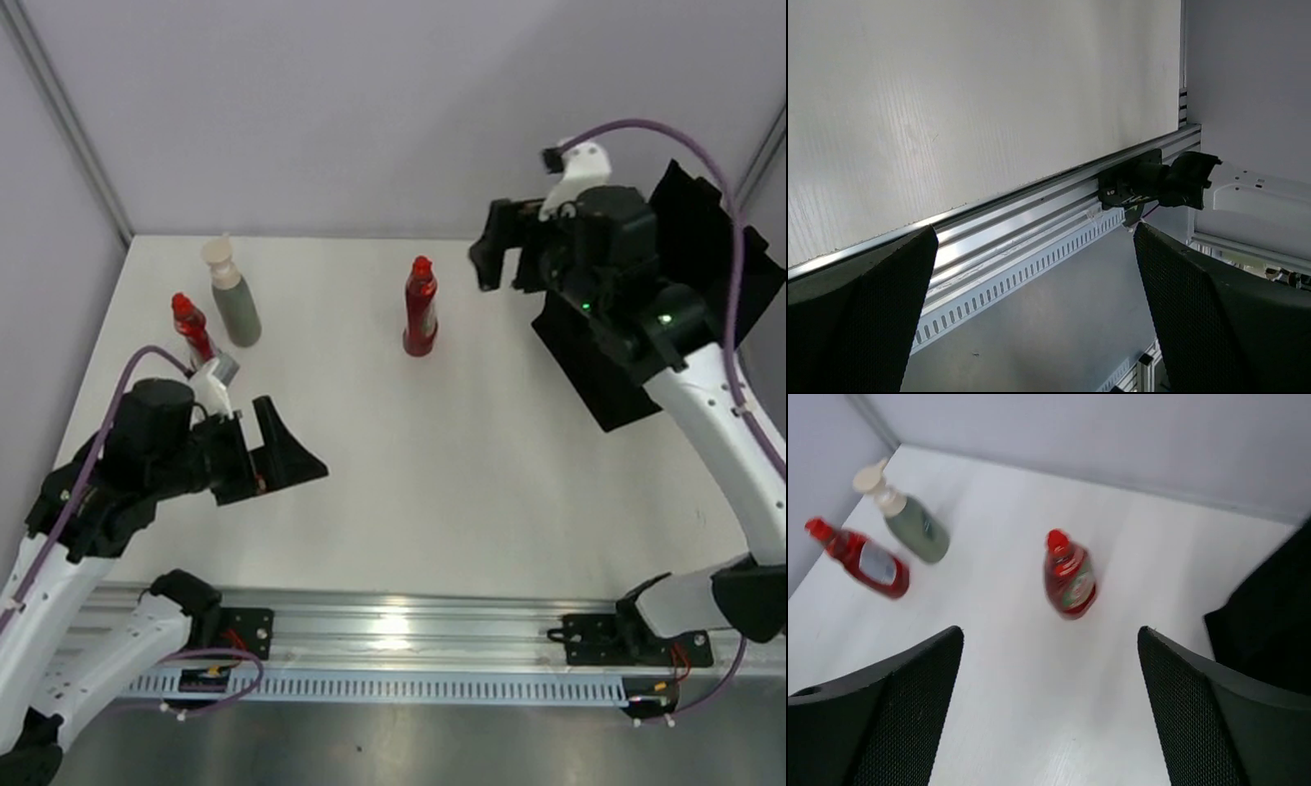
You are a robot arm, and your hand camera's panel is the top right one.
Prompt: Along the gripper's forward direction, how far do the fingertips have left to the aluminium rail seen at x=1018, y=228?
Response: 173 mm

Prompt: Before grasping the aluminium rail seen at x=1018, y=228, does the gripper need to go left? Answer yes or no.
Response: yes

